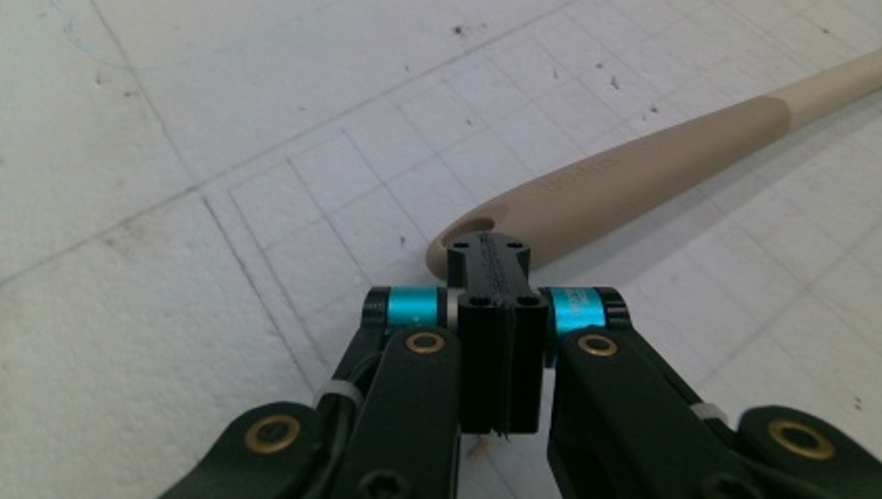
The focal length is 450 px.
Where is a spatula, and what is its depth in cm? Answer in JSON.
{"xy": [643, 177], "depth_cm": 11.3}
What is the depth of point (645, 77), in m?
0.160
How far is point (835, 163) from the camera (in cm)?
14.5
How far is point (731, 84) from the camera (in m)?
0.159
